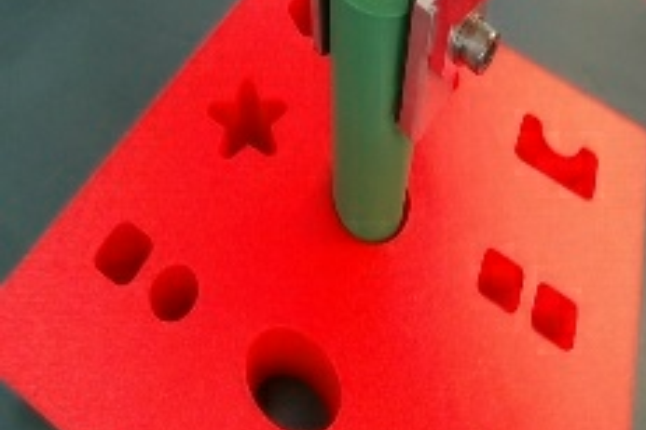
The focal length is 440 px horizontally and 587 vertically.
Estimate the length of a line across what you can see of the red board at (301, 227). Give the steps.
Actual size ≈ 26.0 cm
Opposite edges: (54, 227), (644, 227)
Size in the image = 644 - 54 = 590 px
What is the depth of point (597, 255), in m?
0.20
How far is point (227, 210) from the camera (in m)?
0.18
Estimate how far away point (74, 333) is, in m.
0.15
